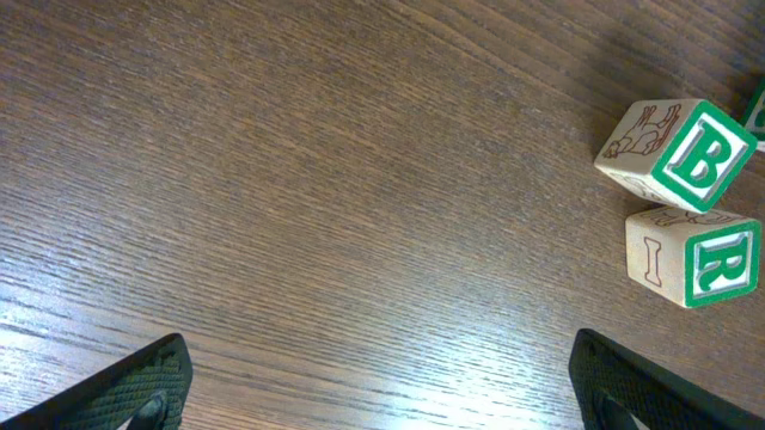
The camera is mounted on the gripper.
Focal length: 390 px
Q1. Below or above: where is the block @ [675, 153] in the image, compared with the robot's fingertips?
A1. In the image, the block @ [675, 153] is above the robot's fingertips.

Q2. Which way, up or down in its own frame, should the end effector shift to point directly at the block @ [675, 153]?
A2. It's up.

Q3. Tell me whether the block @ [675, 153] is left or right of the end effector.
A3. Right, judging by the image.

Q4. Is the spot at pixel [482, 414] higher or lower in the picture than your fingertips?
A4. The spot at pixel [482, 414] is lower in the picture.

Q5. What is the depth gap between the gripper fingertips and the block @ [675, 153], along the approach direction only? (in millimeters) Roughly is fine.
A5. 56 mm forward.

